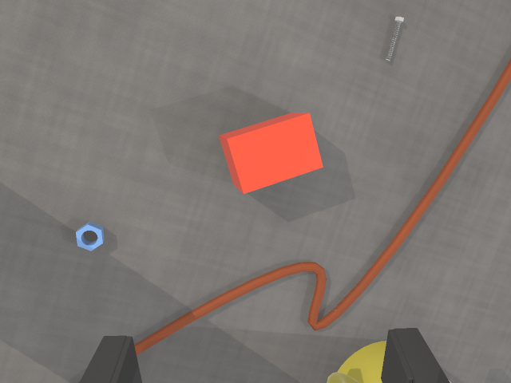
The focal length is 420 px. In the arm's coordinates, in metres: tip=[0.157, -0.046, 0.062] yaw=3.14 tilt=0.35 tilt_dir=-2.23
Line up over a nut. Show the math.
Nut: at (88, 243)
Going straight down, the gripper lands at: (208, 229)
Gap right in the image ≈ -0.066 m
Gap up in the image ≈ -0.001 m
Image right, in the arm's axes = (cos(yaw), sin(yaw)) = (cos(3.14), sin(3.14)) = (-1.000, 0.002)
Image up, in the arm's axes = (-sin(yaw), cos(yaw)) = (-0.002, -1.000)
Move = gap right × image right + gap up × image up = -0.066 × (-1.000, 0.002) + (-0.001) × (-0.002, -1.000) = (0.066, 0.001) m
New position = tip + move = (0.157, -0.046) + (0.066, 0.001) = (0.223, -0.045) m
Length of the move = √(0.066² + 0.001²) = 0.066 m
Lined up to begin with (within 0.02 m)? 0.066 ≥ 0.02, so no
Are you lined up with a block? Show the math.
Block: at (271, 152)
Going straight down, the gripper lands at: (208, 229)
Gap right in the image ≈ 0.030 m
Gap up in the image ≈ 0.046 m
Image right, in the arm's axes = (cos(yaw), sin(yaw)) = (cos(3.14), sin(3.14)) = (-1.000, 0.002)
Image up, in the arm's axes = (-sin(yaw), cos(yaw)) = (-0.002, -1.000)
Move = gap right × image right + gap up × image up = 0.030 × (-1.000, 0.002) + 0.046 × (-0.002, -1.000) = (-0.030, -0.046) m
New position = tip + move = (0.157, -0.046) + (-0.030, -0.046) = (0.127, -0.092) m
Length of the move = √((-0.030)² + (-0.046)²) = 0.055 m
Lined up (within 0.02 m)? 0.055 ≥ 0.02, so no
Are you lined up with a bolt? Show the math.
Bolt: at (394, 38)
Going straight down, the gripper lands at: (208, 229)
Gap right in the image ≈ 0.113 m
Gap up in the image ≈ 0.105 m
Image right, in the arm's axes = (cos(yaw), sin(yaw)) = (cos(3.14), sin(3.14)) = (-1.000, 0.002)
Image up, in the arm's axes = (-sin(yaw), cos(yaw)) = (-0.002, -1.000)
Move = gap right × image right + gap up × image up = 0.113 × (-1.000, 0.002) + 0.105 × (-0.002, -1.000) = (-0.113, -0.105) m
New position = tip + move = (0.157, -0.046) + (-0.113, -0.105) = (0.044, -0.151) m
Length of the move = √((-0.113)² + (-0.105)²) = 0.154 m
Lined up (within 0.02 m)? 0.154 ≥ 0.02, so no
